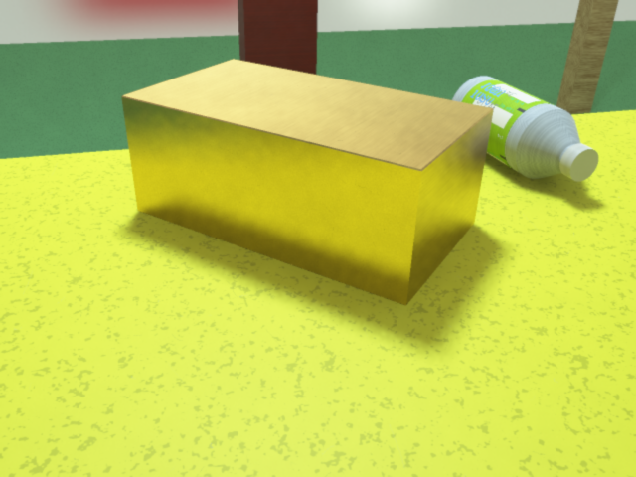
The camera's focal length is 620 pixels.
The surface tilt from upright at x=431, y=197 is 0°.
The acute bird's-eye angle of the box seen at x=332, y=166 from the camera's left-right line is 31°.
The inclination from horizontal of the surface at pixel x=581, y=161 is 90°.
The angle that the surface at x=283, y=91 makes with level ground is 0°.
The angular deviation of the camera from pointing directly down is 60°.
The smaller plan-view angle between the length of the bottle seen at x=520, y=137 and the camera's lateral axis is 68°.
